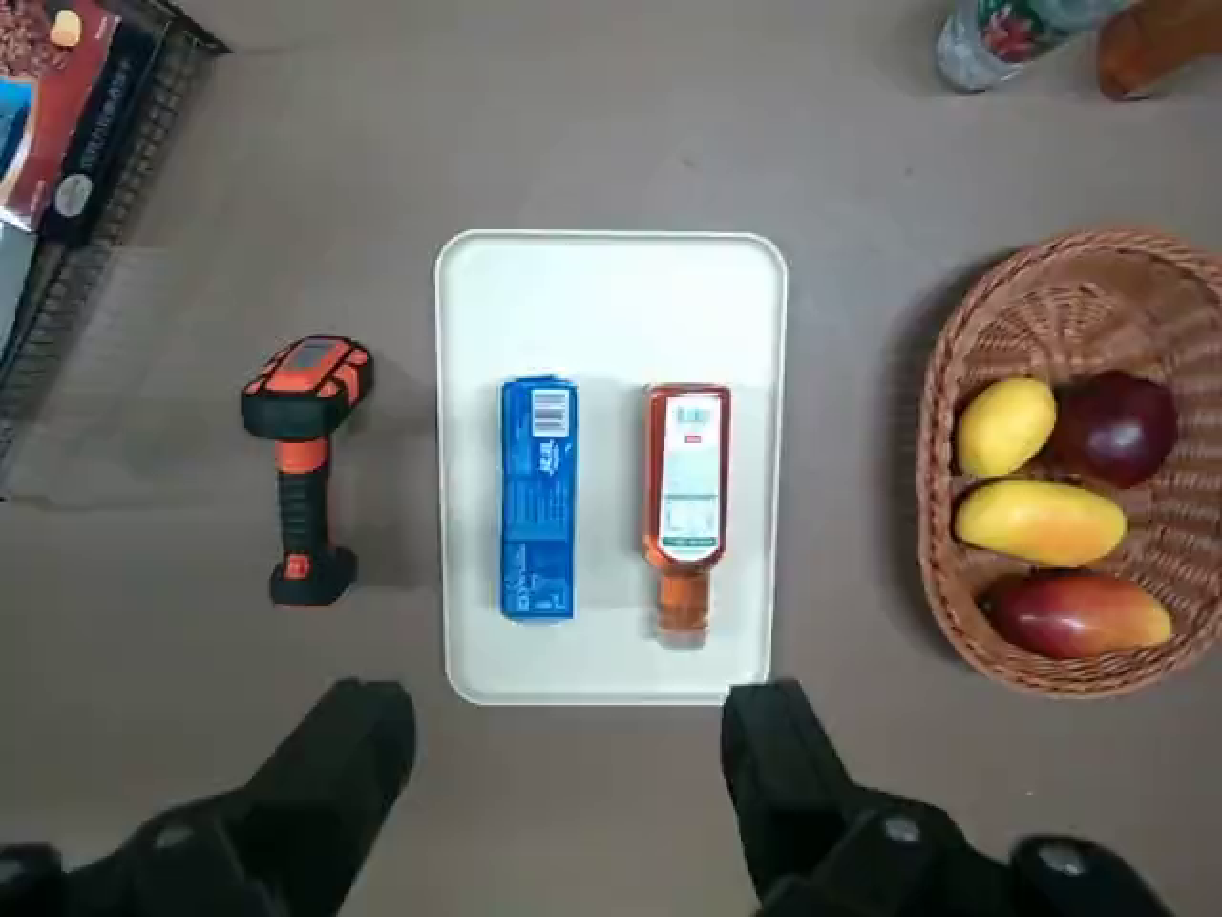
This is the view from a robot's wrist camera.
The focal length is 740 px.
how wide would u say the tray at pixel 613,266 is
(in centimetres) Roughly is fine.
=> 27 cm.
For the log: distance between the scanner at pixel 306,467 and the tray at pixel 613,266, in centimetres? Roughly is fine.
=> 27 cm.
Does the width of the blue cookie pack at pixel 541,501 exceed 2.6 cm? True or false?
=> True.
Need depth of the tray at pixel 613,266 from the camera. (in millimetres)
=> 563 mm.
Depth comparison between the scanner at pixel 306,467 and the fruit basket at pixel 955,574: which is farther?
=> The fruit basket.
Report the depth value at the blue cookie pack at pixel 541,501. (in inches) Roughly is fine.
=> 21 in.
